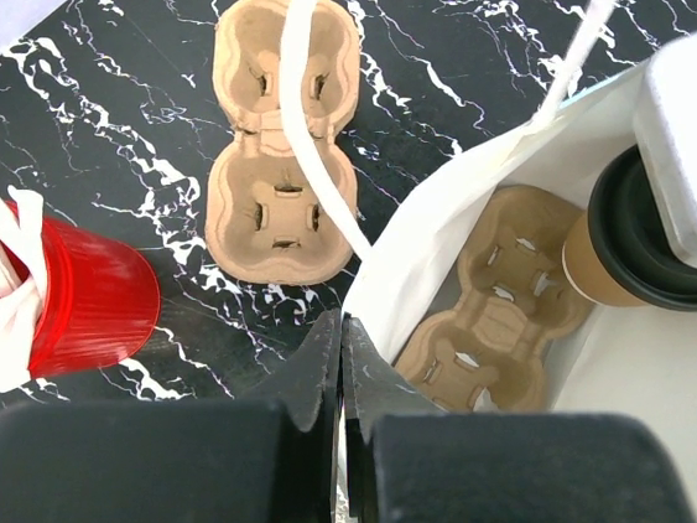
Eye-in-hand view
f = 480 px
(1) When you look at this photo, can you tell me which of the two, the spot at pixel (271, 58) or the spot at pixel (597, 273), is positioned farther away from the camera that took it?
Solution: the spot at pixel (271, 58)
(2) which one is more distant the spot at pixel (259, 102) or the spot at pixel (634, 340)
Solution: The more distant is the spot at pixel (259, 102).
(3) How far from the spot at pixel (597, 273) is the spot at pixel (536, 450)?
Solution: Around 10.3 in, point to point.
